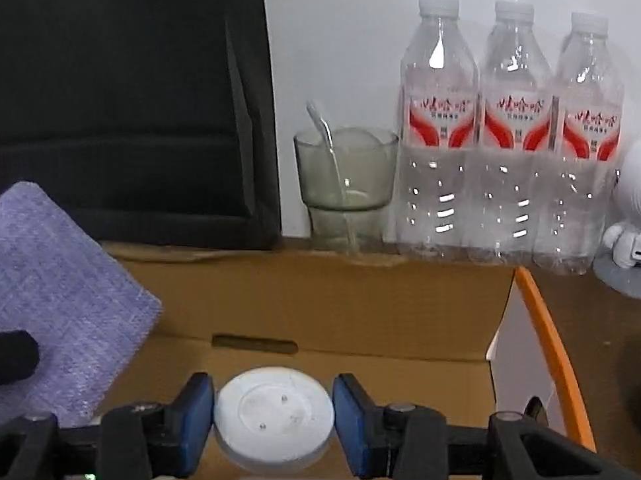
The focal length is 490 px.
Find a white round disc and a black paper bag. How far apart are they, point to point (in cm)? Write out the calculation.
White round disc: pixel (273, 416), depth ≈ 11.4 cm
Black paper bag: pixel (123, 32), depth ≈ 32.8 cm
Offset across the image ≈ 24.1 cm
Depth offset = 32.8 - 11.4 = 21.4 cm
Distance = sqrt(offset across the image^2 + depth offset^2) = sqrt(24.1^2 + 21.4^2) = 32.2 cm
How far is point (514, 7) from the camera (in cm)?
31.0
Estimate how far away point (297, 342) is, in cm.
31.7
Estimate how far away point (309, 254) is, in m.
0.288
